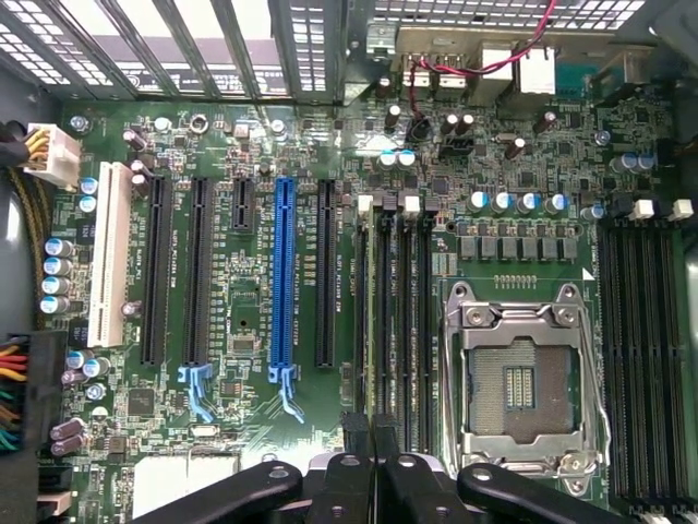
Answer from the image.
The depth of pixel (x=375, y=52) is 203 millimeters.
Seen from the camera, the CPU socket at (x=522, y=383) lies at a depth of 209 millimeters.
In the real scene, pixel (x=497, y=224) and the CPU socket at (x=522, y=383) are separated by 80 millimeters, point to point.
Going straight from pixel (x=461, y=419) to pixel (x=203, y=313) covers 135 millimeters.
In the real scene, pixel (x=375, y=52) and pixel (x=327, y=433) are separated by 183 millimeters, point to point.
